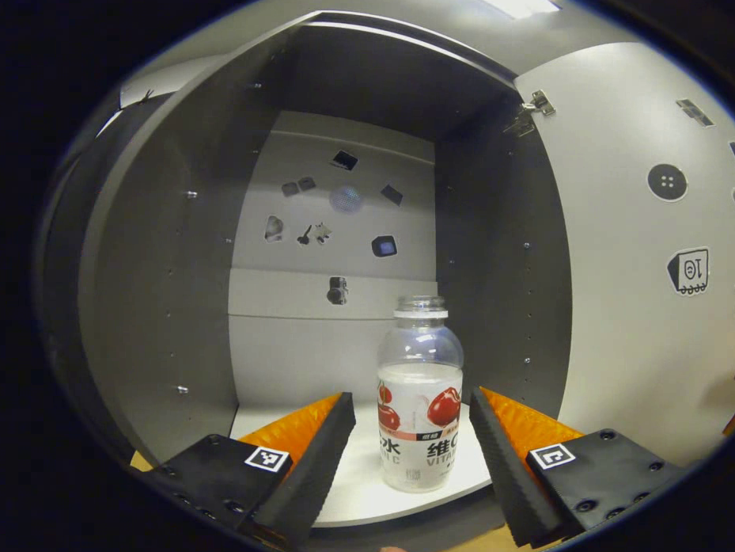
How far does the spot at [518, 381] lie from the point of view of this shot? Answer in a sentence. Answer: The spot at [518, 381] lies at roughly 25.4 cm from the camera.
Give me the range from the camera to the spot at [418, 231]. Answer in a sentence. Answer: The estimated depth of the spot at [418, 231] from the camera is 48.0 cm.
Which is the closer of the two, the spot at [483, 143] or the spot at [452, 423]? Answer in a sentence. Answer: Between the spot at [483, 143] and the spot at [452, 423], the one more in the foreground is the spot at [452, 423].
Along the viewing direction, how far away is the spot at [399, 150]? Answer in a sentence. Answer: The camera sees the spot at [399, 150] at a depth of 49.0 cm.
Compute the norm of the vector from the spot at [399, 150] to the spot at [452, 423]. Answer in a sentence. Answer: The distance from the spot at [399, 150] to the spot at [452, 423] is 55.4 cm.
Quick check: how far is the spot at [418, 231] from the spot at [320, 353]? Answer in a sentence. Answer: Taking depth into account, the spot at [418, 231] and the spot at [320, 353] are 31.2 cm apart.
